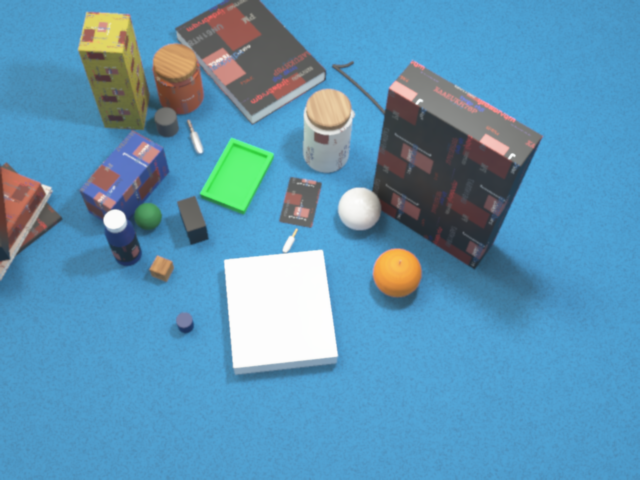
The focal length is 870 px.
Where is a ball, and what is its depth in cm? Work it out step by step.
Location: (148, 216)
Opposite edges: (134, 216), (161, 216)
Size in pixels = 161 - 134 = 27 px
True size: about 4.1 cm
Distance from the camera = focal length * true size / size in pixels = 870 * 4.1 / 27 = 132.1 cm
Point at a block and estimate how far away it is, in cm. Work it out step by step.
Location: (193, 220)
Opposite edges: (185, 199), (200, 241)
Size in pixels = sqrt((200 - 185)^2 + (241 - 199)^2) = 45 px
True size: about 6.8 cm
Distance from the camera = focal length * true size / size in pixels = 870 * 6.8 / 45 = 131.5 cm
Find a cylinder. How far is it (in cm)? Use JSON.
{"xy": [185, 322], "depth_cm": 127.9}
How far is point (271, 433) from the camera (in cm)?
123.3
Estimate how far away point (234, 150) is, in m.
1.441
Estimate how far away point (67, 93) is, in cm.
148.7
